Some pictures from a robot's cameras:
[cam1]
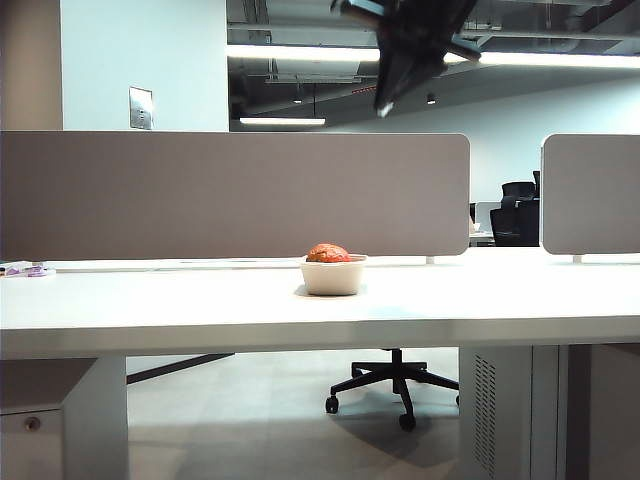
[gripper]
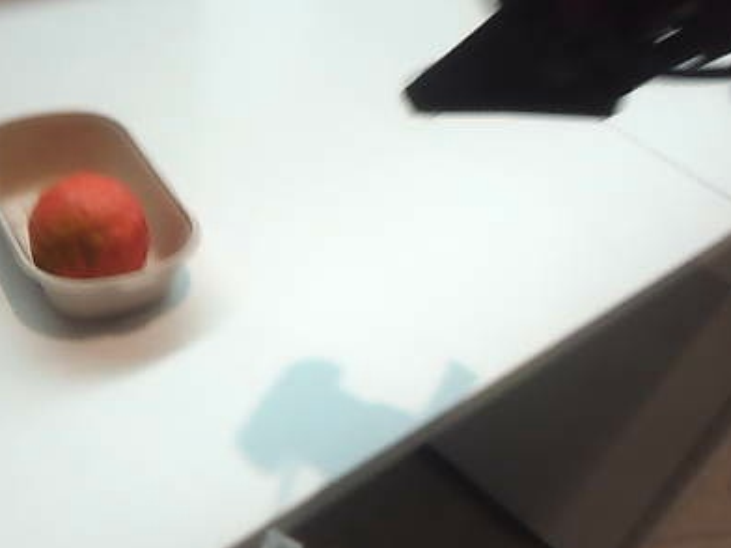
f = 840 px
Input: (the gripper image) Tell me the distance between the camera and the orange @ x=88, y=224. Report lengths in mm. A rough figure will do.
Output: It's 500mm away.
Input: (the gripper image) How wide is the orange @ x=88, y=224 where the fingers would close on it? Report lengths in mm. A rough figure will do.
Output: Best guess: 70mm.
